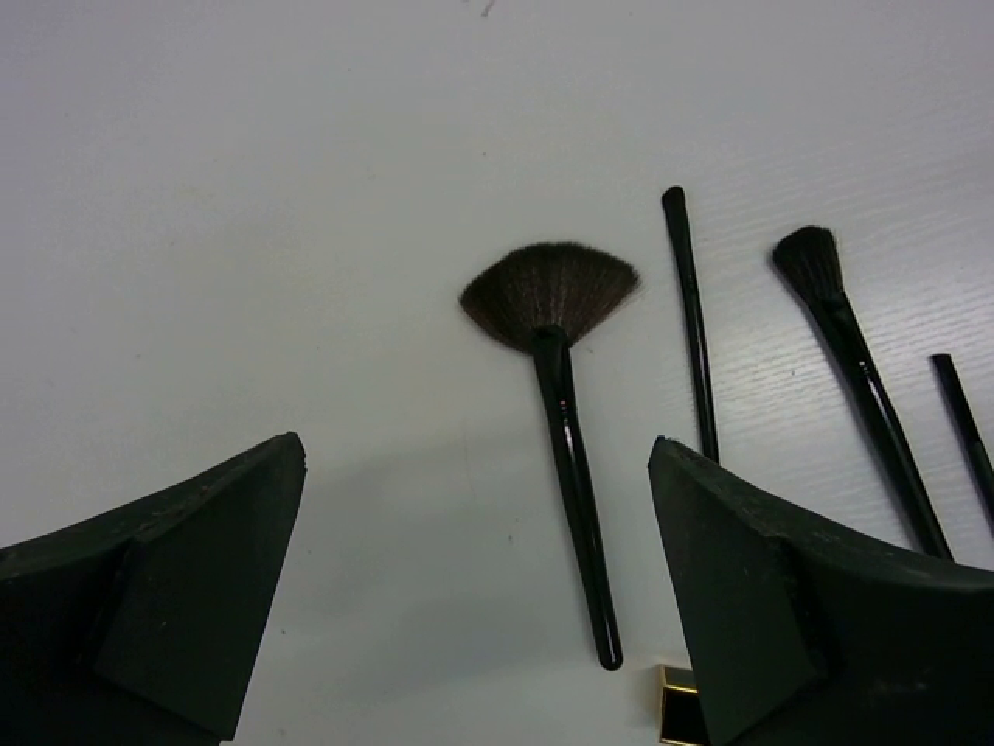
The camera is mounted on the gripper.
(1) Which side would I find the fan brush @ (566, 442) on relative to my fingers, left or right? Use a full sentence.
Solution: In the photo, the fan brush @ (566, 442) is found to the right of the gripper.
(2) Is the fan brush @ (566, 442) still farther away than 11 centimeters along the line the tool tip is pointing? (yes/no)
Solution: no
